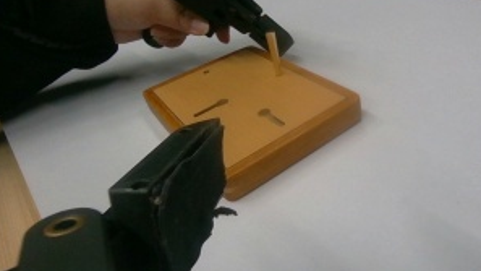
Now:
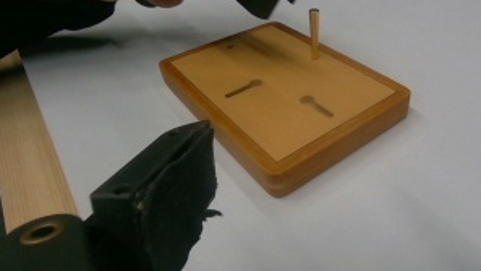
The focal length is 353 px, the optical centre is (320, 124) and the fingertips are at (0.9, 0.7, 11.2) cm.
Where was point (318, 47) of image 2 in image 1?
[280, 65]
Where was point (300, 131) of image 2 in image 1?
[253, 140]
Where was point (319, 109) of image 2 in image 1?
[274, 119]
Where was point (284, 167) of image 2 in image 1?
[231, 173]
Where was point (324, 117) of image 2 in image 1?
[277, 126]
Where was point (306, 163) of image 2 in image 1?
[254, 168]
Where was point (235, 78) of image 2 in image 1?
[205, 99]
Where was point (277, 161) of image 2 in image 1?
[228, 167]
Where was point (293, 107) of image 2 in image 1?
[251, 120]
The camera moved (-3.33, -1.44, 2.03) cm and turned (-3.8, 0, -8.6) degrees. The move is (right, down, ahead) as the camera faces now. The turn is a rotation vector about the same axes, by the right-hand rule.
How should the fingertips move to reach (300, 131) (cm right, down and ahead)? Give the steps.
Same point in image 1: (253, 140)
Lens distortion: small
Without the rotation = (253, 140) rotated by (3.8, 0, 8.6) degrees = (253, 106)
Parallax in x = 253 - 300 = -47 px
Pixels from centre = 253 - 320 = -67 px
Depth = (focal length · move right - pixels from centre · move ahead) / parallax = (353 · (-3.33) - (-67) · 2.03) / (-47) = (-1175.49 - (-136.01)) / (-47) = -1039.48 / (-47) = 22.1 cm
Right of the camera = (x - centre x) · depth / focal length = (300 - 320) · 22.1 / 353 = -1.3 cm
Down from the camera = (y - centre y) · depth / focal length = (131 - 124) · 22.1 / 353 = 0.4 cm
Offset = (right, down, depth) - fingertips = (-1.3, 0.4, 22.1) - (0.9, 0.7, 11.2) = (-2.2, -0.3, 10.9) cm
If I closed now, would that point be between the fingertips? no
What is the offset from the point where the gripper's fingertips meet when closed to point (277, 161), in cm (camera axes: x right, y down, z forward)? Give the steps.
Same point in image 1: (228, 167)
Lens distortion: small
Without the rotation = (228, 167) rotated by (3.8, 0, 8.6) degrees = (225, 129)
Parallax in x = 225 - 277 = -52 px
Pixels from centre = 225 - 320 = -95 px
Depth = (focal length · move right - pixels from centre · move ahead) / parallax = (353 · (-3.33) - (-95) · 2.03) / (-52) = (-1175.49 - (-192.85)) / (-52) = -982.64 / (-52) = 18.9 cm
Right of the camera = (x - centre x) · depth / focal length = (277 - 320) · 18.9 / 353 = -2.3 cm
Down from the camera = (y - centre y) · depth / focal length = (161 - 124) · 18.9 / 353 = 2.0 cm
Offset = (right, down, depth) - fingertips = (-2.3, 2.0, 18.9) - (0.9, 0.7, 11.2) = (-3.2, 1.3, 7.7) cm
If I closed now, would that point be between the fingertips? no
